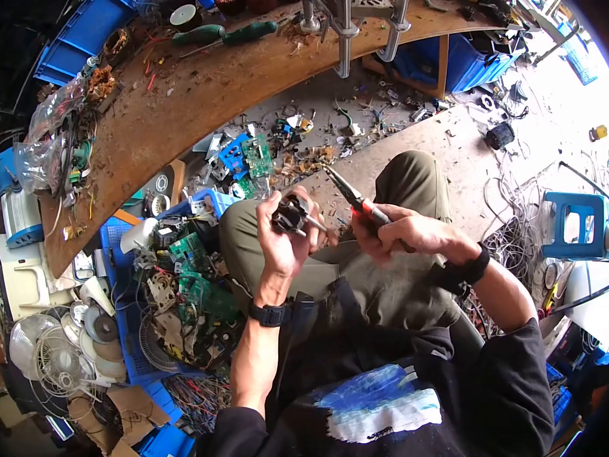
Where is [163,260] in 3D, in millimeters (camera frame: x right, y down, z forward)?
(-429, 99, 616)

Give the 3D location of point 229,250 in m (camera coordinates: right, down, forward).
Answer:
(-0.169, 0.050, 0.510)

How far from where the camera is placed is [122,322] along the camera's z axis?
78.2 cm

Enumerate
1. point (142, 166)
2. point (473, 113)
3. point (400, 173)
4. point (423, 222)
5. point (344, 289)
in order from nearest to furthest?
point (423, 222), point (142, 166), point (344, 289), point (400, 173), point (473, 113)

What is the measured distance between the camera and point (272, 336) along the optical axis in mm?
345

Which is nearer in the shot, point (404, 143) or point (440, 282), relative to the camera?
point (440, 282)

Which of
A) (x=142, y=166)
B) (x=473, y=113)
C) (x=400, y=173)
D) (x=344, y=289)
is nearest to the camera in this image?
(x=142, y=166)

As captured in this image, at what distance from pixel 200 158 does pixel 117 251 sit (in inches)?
25.16

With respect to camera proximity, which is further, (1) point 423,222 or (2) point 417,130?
(2) point 417,130

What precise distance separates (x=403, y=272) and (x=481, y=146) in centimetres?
97.5

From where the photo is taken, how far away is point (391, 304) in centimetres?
39.2

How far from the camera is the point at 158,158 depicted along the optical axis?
30.7 centimetres

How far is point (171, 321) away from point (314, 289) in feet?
1.429

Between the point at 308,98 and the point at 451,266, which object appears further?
the point at 308,98

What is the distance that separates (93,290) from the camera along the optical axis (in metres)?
0.697

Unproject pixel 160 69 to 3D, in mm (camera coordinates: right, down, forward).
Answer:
(-261, -298, 296)

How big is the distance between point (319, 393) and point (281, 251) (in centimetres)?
26.2

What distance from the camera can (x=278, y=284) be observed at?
0.322 m

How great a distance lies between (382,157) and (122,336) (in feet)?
4.731

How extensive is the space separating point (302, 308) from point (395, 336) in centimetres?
18.0

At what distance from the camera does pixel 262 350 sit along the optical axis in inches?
13.00

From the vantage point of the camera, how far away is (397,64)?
828 millimetres

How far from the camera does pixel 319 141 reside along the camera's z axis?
0.979 metres
